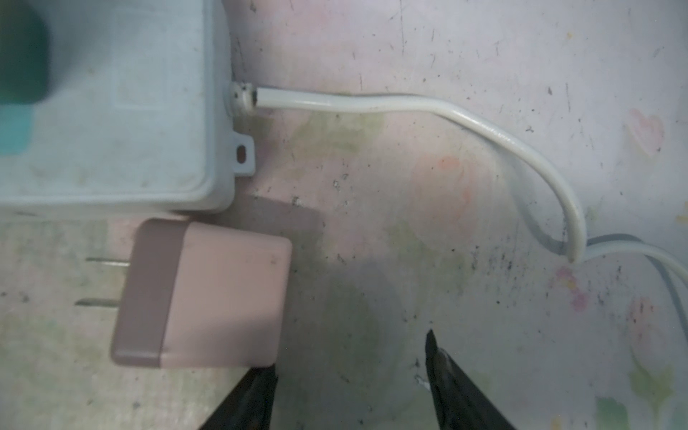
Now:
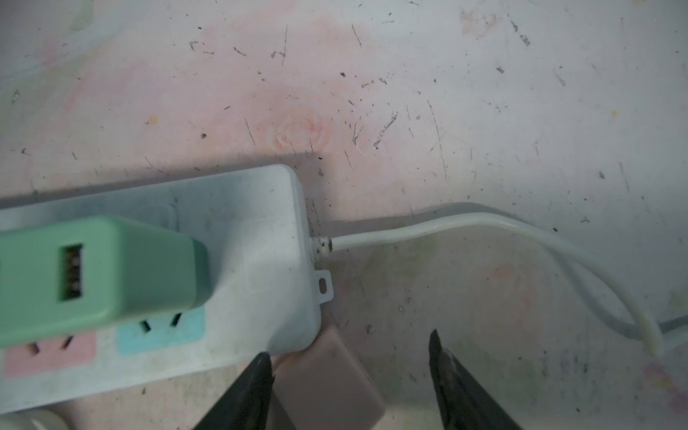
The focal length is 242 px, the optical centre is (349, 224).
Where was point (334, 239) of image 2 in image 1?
[261, 89]
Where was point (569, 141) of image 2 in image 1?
[528, 50]
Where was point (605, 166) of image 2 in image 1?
[554, 83]
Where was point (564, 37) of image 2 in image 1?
out of view
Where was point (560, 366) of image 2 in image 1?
[488, 261]
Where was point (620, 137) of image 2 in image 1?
[570, 59]
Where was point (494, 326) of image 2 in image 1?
[432, 216]
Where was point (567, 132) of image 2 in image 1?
[527, 41]
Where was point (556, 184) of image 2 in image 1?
[510, 88]
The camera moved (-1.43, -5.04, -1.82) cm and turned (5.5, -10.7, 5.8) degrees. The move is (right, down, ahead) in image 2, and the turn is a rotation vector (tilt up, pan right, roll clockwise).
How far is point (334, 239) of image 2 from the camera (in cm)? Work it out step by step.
In image 1: (261, 89)
Lens distortion: small, but non-square pixels can throw off triangulation
Estimated depth ≈ 13.8 cm
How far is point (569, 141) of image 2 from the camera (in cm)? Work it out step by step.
In image 1: (528, 50)
Lens distortion: small, but non-square pixels can throw off triangulation
Estimated depth ≈ 15.9 cm
